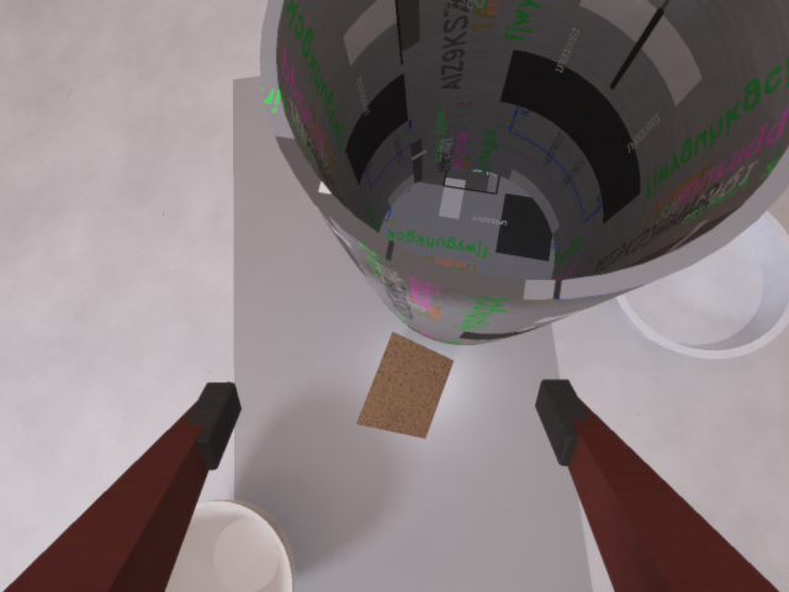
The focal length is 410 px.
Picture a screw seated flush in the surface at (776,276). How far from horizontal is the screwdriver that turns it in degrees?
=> 17 deg
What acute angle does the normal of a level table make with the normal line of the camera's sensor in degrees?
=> 12 deg
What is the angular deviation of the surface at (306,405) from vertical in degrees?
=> 90 deg
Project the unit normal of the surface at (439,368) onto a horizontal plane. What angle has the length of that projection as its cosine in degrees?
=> 38 deg
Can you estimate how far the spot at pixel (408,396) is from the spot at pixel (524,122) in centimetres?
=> 16.7 centimetres
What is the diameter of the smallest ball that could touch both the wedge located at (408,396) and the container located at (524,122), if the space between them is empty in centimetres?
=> 0.6 centimetres
